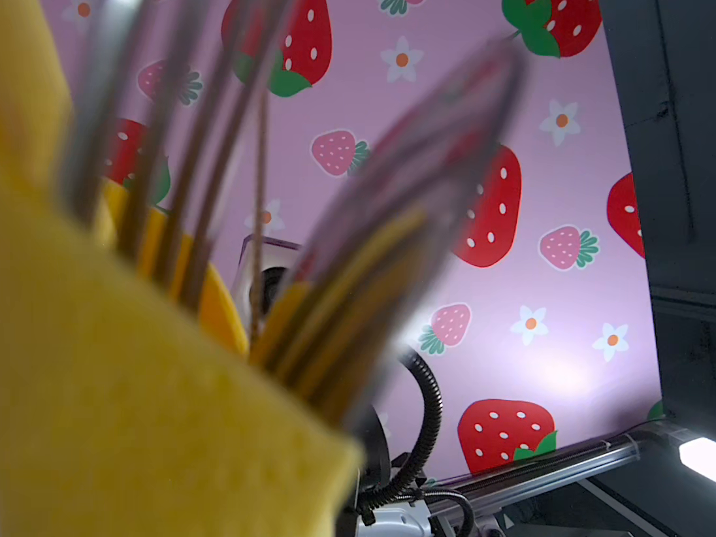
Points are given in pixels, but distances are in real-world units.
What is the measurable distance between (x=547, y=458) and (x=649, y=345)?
0.789ft

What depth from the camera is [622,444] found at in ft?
2.824

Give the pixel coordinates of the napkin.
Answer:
(151, 427)

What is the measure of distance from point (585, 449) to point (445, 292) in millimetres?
357

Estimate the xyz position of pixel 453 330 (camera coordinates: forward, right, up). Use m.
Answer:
(0.779, 0.142, -0.099)

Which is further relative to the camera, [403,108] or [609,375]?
[609,375]

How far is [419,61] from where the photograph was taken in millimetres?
725

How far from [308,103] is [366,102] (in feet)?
0.295

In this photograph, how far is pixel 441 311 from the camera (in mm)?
771

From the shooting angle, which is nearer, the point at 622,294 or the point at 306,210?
the point at 306,210

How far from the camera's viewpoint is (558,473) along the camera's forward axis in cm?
82.6

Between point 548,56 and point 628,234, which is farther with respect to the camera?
point 628,234

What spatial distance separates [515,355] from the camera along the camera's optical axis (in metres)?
0.814

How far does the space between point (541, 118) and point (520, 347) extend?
1.110 ft

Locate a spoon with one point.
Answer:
[415,176]

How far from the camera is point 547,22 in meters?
0.770

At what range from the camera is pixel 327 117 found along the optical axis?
69.5 cm

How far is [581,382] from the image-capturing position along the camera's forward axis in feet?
2.797

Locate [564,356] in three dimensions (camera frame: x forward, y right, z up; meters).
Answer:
(0.837, 0.324, -0.140)
